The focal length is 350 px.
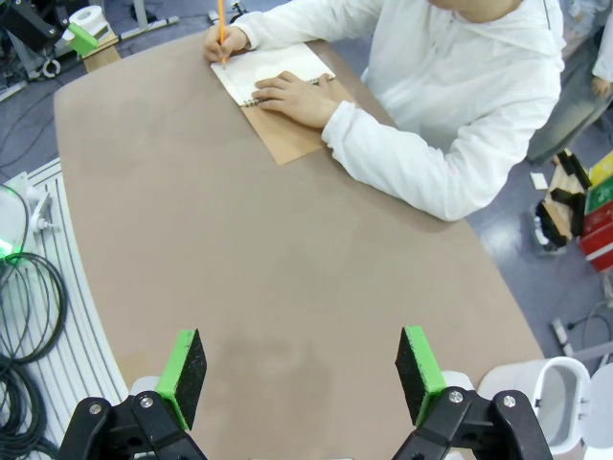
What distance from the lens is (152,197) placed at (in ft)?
1.640

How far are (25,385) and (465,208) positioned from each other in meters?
0.849

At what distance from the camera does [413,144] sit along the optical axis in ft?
1.691

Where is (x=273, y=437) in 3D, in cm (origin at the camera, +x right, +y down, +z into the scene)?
(-4.3, 25.9, 40.1)

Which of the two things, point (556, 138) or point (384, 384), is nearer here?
point (384, 384)

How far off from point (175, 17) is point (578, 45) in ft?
7.890

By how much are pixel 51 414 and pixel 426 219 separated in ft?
2.536

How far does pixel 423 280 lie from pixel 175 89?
0.557m

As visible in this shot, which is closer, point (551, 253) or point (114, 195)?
point (114, 195)

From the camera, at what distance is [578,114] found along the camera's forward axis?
135.5 centimetres

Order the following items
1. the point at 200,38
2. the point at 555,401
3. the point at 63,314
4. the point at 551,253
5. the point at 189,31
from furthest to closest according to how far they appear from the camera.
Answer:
the point at 189,31
the point at 551,253
the point at 200,38
the point at 63,314
the point at 555,401

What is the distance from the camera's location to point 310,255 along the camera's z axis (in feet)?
1.652

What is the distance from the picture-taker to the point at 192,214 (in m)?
0.500

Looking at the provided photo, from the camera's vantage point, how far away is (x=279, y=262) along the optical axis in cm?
49.3

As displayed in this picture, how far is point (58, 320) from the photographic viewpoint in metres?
0.526

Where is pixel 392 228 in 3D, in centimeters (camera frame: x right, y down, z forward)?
(13.5, -1.5, 54.0)

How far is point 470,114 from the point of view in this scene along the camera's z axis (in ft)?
1.736
